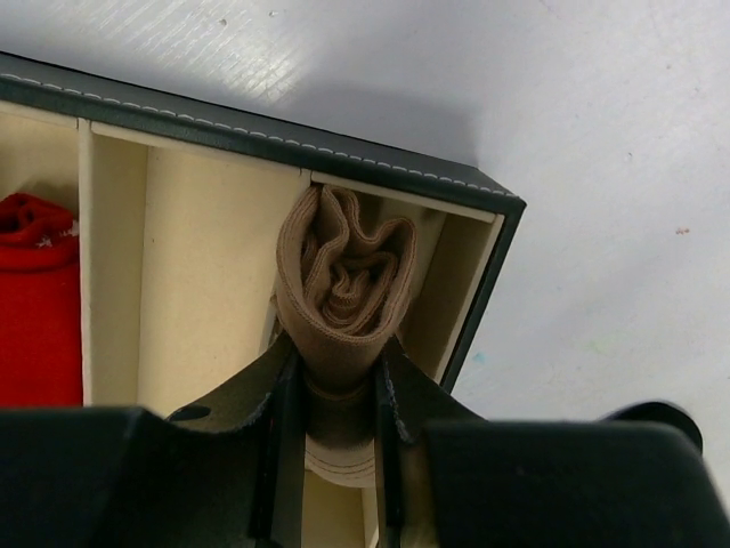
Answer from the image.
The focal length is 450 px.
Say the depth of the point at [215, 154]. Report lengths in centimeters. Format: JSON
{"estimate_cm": 11.9}

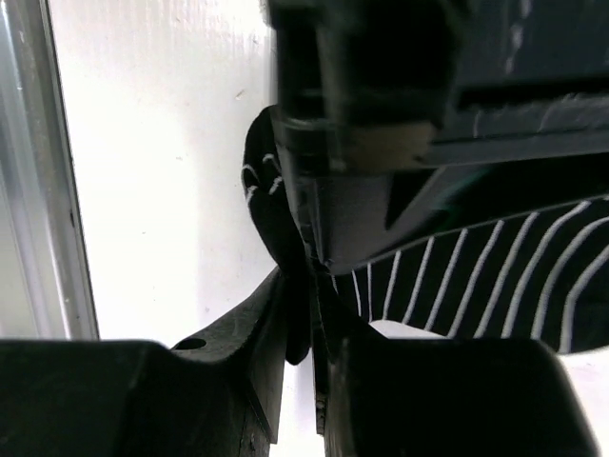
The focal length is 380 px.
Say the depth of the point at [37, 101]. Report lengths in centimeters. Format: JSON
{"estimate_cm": 15.6}

